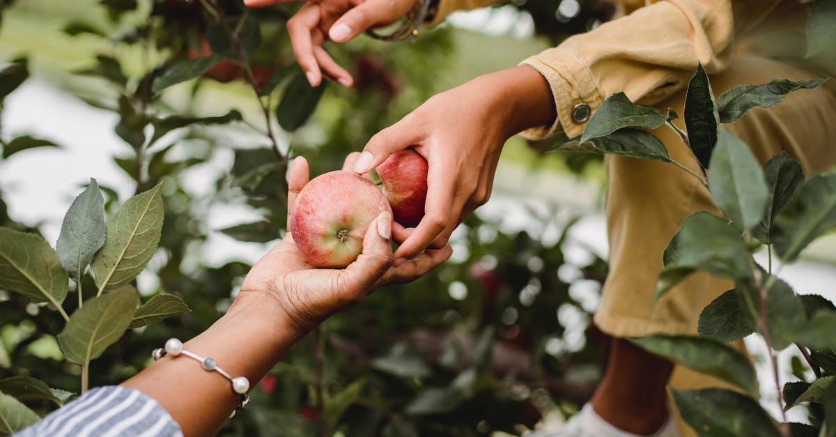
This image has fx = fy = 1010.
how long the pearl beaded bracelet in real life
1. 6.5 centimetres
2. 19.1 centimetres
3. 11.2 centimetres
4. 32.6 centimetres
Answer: 1. 6.5 centimetres
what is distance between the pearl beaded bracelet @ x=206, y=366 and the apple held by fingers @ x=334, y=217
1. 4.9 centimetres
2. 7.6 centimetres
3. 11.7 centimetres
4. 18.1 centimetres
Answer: 4. 18.1 centimetres
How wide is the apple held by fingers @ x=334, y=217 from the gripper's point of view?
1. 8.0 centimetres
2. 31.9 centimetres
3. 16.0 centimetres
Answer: 1. 8.0 centimetres
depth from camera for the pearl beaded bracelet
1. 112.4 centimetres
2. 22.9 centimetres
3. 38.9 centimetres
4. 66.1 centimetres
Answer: 4. 66.1 centimetres
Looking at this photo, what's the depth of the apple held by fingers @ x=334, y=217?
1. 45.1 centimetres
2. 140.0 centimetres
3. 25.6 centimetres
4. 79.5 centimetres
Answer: 4. 79.5 centimetres
